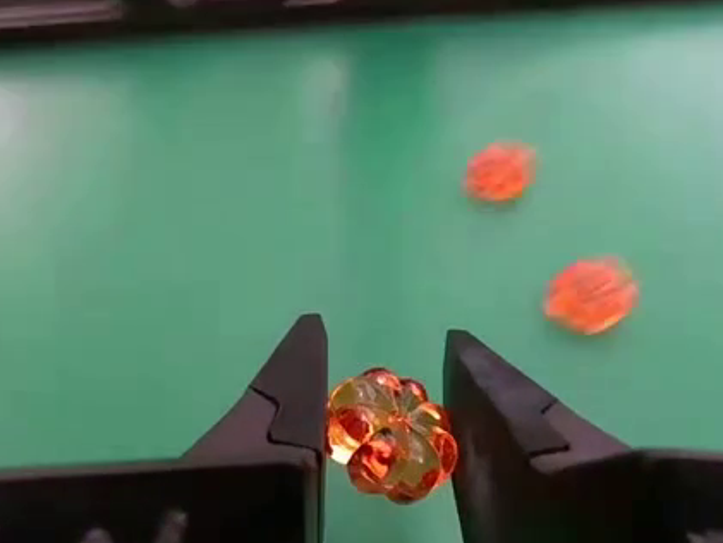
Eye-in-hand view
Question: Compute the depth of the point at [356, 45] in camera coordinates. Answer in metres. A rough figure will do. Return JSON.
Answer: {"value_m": 0.30}

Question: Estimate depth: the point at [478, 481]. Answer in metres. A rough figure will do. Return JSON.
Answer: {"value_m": 0.08}

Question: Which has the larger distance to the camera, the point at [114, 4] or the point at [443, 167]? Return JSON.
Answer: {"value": "point at [114, 4]"}

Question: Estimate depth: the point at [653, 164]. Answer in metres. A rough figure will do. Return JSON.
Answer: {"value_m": 0.24}

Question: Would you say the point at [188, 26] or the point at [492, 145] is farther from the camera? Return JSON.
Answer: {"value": "point at [188, 26]"}

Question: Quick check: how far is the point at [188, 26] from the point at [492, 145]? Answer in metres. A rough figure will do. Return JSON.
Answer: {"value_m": 0.19}

